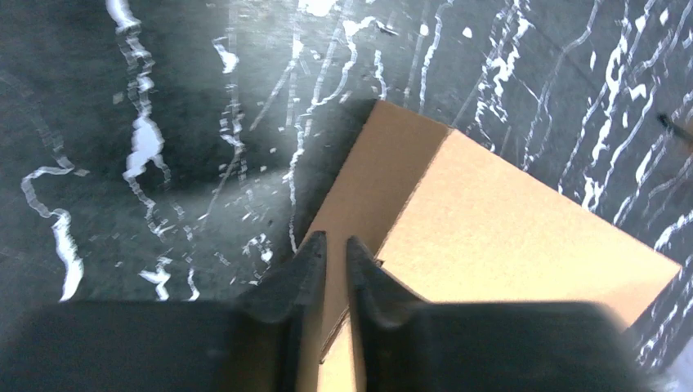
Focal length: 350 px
fingertips → the plain brown cardboard box at pixel [472, 232]: 6.4 centimeters
